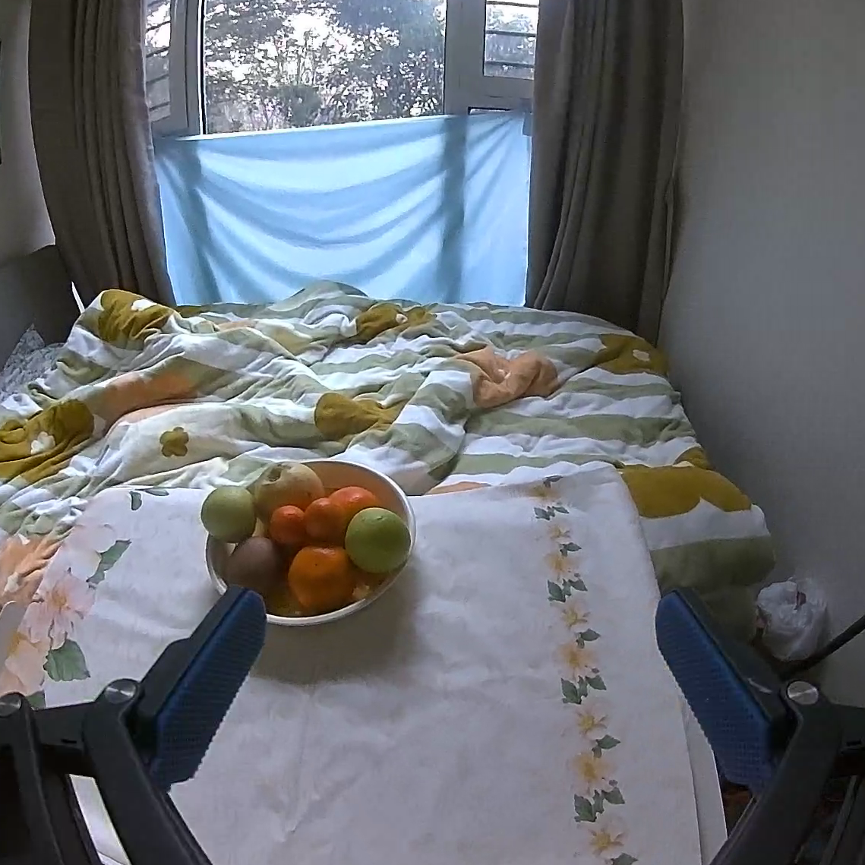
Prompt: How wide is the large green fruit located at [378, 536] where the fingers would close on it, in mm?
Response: 52

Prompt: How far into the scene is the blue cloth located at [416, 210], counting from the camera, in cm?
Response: 140.0

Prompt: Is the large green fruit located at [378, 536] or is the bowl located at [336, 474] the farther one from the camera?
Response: bowl

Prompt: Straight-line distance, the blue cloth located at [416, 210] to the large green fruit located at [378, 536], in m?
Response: 1.369

